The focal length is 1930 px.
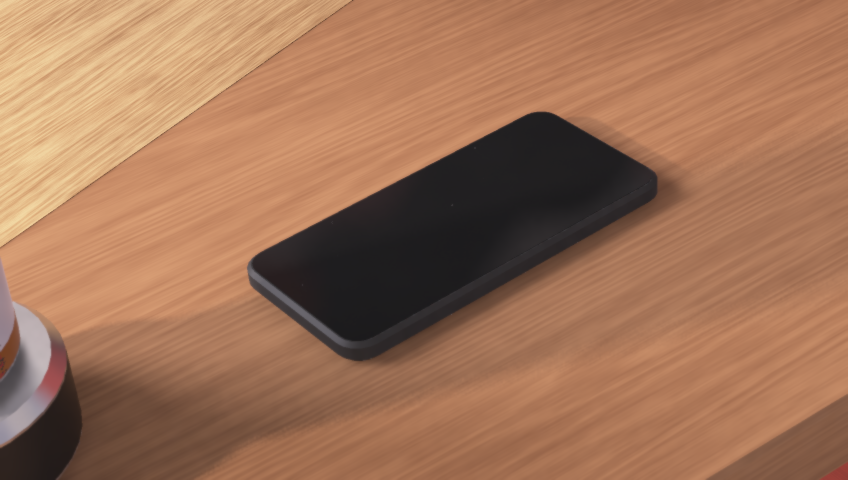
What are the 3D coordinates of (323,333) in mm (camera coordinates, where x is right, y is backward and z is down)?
(-33, -635, 31)

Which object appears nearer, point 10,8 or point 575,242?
point 575,242

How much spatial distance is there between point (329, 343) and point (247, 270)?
4.9 centimetres

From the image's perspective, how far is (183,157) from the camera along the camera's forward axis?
2.419ft

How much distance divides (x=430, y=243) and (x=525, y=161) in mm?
58

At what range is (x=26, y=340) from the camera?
598mm

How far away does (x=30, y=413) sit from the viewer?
573mm

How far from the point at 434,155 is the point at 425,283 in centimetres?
8.9

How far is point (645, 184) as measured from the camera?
0.685 metres

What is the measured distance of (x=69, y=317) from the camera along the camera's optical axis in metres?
0.663

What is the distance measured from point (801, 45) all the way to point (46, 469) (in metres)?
0.354

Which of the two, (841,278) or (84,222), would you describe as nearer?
(841,278)

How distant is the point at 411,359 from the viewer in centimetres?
63.0

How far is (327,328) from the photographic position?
634mm

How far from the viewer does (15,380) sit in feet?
1.910

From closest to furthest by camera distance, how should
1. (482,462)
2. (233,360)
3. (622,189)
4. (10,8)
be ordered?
(482,462) → (233,360) → (622,189) → (10,8)

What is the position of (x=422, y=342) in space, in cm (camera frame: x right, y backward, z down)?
(-0.1, -63.7, 3.4)
